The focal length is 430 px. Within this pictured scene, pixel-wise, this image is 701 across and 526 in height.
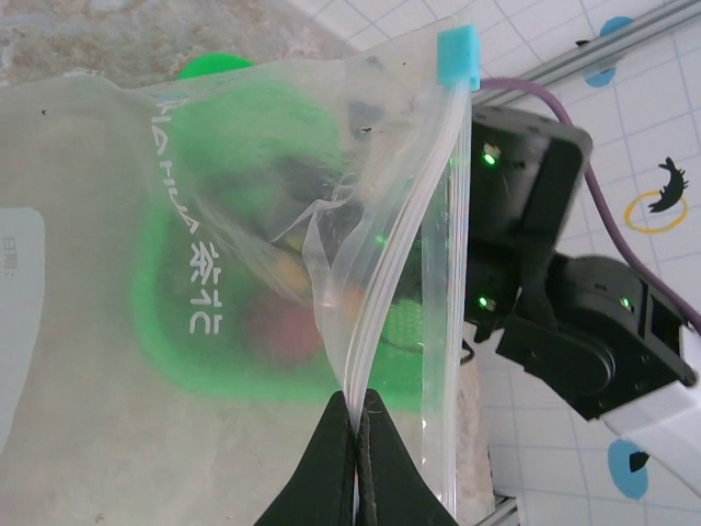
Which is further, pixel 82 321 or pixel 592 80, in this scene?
pixel 592 80

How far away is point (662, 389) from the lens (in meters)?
0.204

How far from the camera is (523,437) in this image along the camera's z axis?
0.746 m

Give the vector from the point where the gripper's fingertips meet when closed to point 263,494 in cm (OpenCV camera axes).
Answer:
(-8.0, 17.7, 29.4)

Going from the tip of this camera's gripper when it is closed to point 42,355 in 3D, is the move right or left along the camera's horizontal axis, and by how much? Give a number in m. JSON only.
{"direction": "left", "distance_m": 0.211}

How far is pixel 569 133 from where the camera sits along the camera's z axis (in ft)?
0.683

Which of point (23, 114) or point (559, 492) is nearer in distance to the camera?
point (23, 114)

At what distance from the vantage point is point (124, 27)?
383 mm

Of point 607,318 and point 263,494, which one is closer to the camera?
point 607,318

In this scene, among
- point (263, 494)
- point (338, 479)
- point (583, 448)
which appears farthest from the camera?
point (583, 448)

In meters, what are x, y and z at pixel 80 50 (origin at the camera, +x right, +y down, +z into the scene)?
(-0.222, -0.176, 0.350)

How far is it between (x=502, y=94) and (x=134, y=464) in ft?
2.695

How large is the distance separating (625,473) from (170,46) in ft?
2.709

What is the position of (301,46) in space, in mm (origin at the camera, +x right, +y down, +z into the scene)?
(-63, -289, 565)

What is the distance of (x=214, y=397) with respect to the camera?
0.373m

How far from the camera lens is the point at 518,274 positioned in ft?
0.764

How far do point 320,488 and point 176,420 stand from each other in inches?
13.15

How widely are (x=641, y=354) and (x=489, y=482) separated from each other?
586mm

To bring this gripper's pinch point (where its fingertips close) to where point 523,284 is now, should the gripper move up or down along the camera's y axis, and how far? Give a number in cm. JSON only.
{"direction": "up", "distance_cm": 2.3}

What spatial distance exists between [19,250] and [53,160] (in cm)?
7.4

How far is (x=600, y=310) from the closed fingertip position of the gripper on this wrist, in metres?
0.163

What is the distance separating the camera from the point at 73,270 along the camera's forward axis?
31.5cm

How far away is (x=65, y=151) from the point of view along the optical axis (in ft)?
1.070

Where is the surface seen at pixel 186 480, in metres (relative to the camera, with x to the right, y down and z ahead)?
(-0.131, 0.173, 0.343)

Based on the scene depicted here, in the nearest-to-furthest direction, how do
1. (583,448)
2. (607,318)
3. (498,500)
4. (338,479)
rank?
(338,479) < (607,318) < (583,448) < (498,500)

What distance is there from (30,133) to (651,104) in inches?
32.07

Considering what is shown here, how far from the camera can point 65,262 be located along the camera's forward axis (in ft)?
1.022
